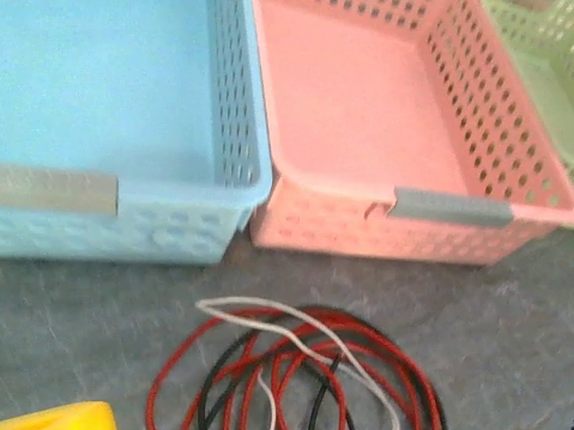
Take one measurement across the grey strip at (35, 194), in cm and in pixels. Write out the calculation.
Actual span ~ 1.5 cm
Opposite edges: (34, 209), (37, 170)
Span in pixels = sqrt((37 - 34)**2 + (209 - 170)**2) = 39 px
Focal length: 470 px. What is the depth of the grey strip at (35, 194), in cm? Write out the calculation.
Depth = focal length * actual span / span in pixels = 470 * 1.5 / 39 = 18.1 cm
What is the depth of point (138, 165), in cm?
29.0
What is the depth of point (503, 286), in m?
0.361
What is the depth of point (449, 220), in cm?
26.5
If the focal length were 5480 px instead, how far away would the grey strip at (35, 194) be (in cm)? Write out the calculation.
Depth = focal length * actual span / span in pixels = 5480 * 1.5 / 39 = 210.8 cm
